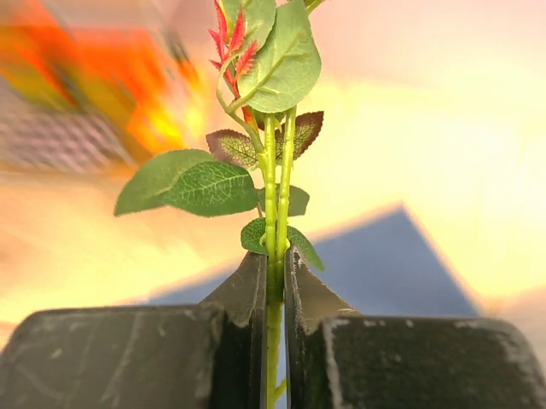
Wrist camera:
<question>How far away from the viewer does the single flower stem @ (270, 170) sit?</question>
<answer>~5.1 inches</answer>
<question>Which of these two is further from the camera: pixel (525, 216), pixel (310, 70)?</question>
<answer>pixel (525, 216)</answer>
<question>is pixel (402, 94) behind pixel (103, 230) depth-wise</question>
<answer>yes</answer>
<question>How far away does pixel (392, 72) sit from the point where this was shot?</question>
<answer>~19.7 inches</answer>
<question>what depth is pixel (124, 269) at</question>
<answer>~15.8 inches</answer>
